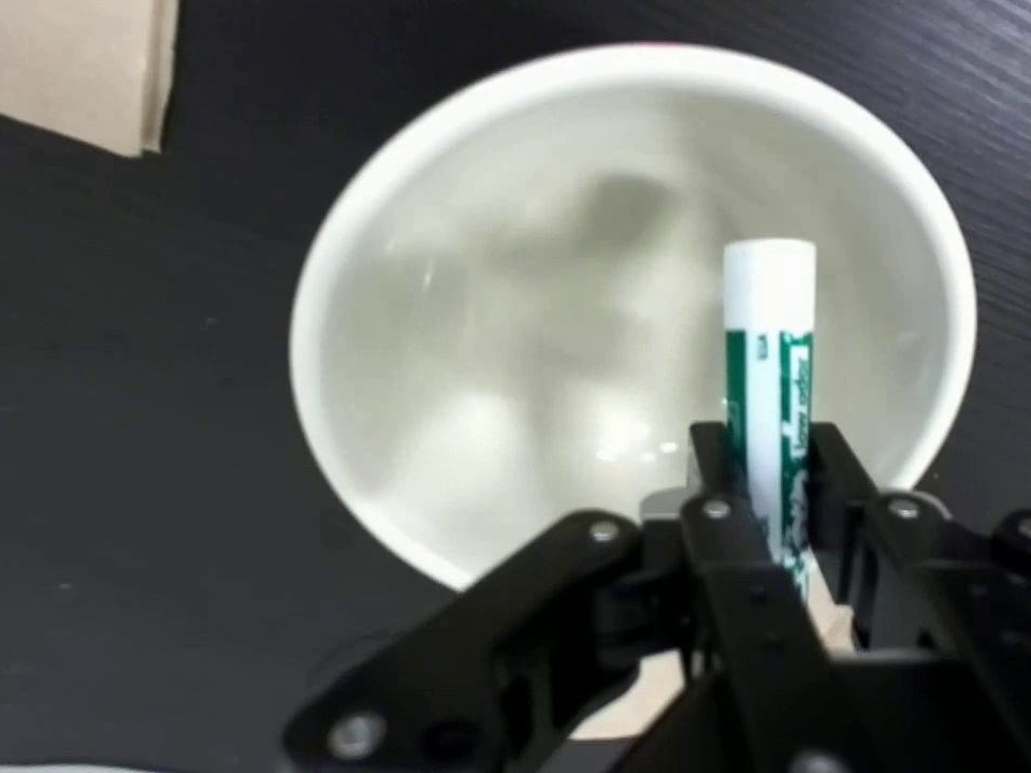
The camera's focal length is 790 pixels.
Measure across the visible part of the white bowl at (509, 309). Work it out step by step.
Actual span ≈ 12.1 cm
Edge pixels: (292, 371), (954, 220)
Span in pixels = √((954 − 292)² + (371 − 220)²) = 679 px
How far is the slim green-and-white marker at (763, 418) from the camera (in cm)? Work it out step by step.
Actual span ≈ 1.5 cm
Edge pixels: (727, 418), (809, 418)
Span in pixels = 809 − 727 = 82 px
Distance = focal length × actual span / span in pixels = 790 × 1.5 / 82 = 14.5 cm
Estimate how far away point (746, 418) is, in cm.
15.0
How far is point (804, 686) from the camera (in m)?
0.08
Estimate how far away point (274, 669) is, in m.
0.27
